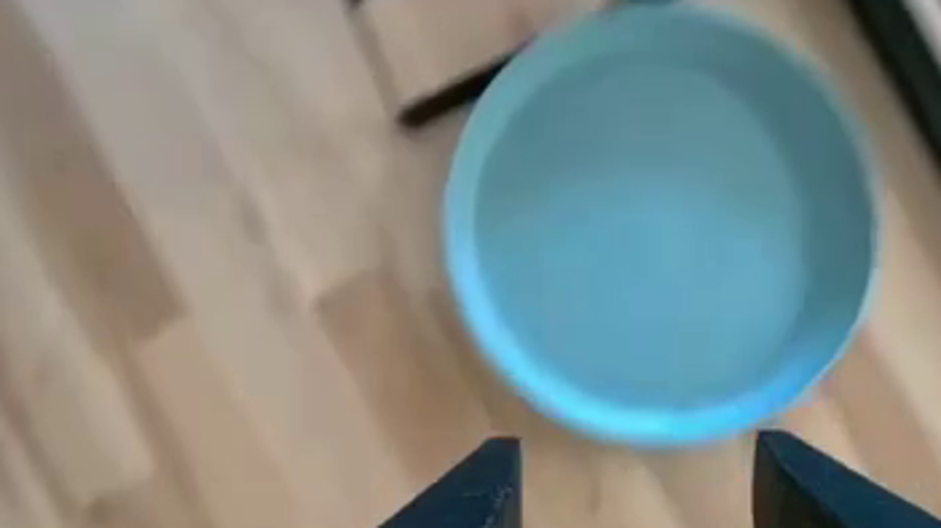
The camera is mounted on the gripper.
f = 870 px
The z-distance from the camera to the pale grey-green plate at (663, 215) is fifteen inches.
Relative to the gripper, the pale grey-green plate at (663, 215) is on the right.
